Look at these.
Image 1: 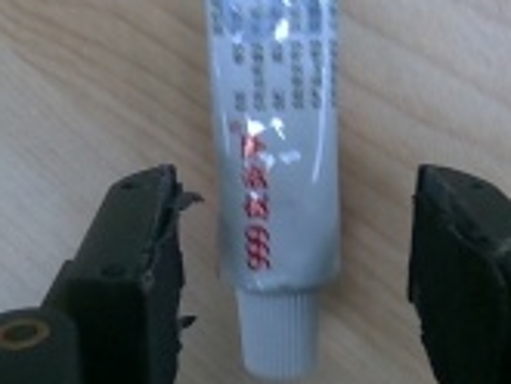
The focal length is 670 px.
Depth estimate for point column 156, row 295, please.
77 millimetres
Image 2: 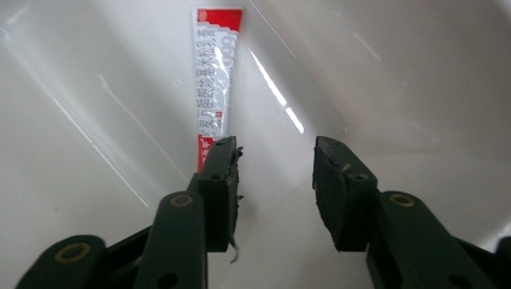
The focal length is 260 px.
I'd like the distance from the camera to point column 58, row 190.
187 millimetres
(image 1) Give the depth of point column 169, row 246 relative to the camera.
85 millimetres
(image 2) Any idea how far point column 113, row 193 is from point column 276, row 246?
125 millimetres
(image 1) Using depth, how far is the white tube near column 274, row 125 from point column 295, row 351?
39 millimetres
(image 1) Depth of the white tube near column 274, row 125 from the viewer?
105 millimetres
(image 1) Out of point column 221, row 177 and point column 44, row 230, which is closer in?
point column 221, row 177
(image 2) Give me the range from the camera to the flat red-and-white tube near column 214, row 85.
175 millimetres
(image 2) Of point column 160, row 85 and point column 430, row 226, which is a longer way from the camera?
point column 160, row 85
